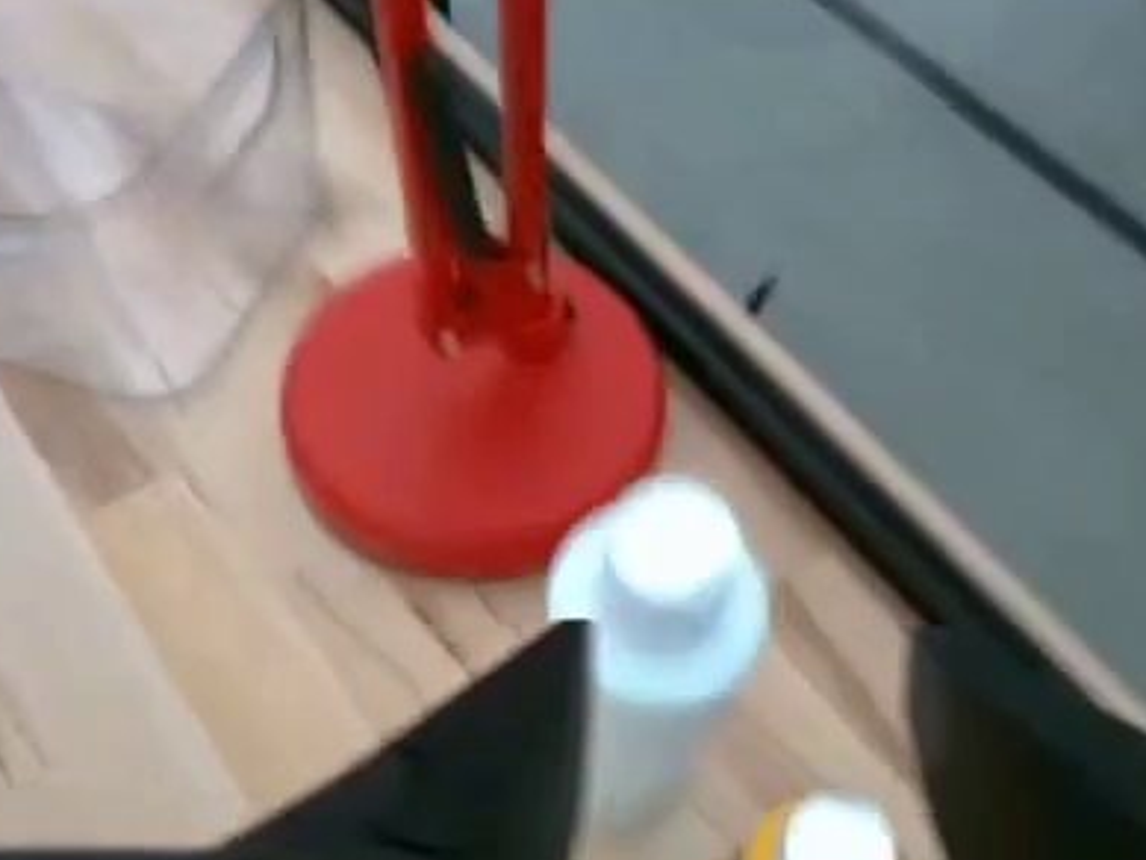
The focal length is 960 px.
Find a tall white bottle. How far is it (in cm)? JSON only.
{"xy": [658, 578], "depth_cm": 19.2}
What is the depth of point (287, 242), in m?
0.41
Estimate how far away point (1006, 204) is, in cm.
178.5
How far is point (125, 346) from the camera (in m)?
0.35
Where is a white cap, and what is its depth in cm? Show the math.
Position in the image: (844, 846)
Edge pixels: (785, 858), (894, 858)
Size in the image = 894 - 785 = 109 px
True size ≈ 2.5 cm
Depth = focal length · true size / size in the image = 960 · 2.5 / 109 = 22.0 cm
